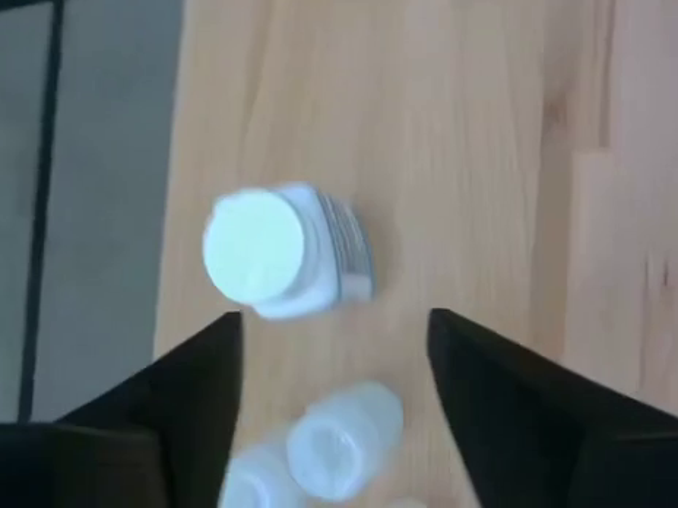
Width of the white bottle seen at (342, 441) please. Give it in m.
0.034m

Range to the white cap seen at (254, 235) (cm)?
16.4cm

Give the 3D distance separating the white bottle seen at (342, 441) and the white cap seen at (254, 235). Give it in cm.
8.0cm

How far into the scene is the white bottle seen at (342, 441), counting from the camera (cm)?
16.9cm

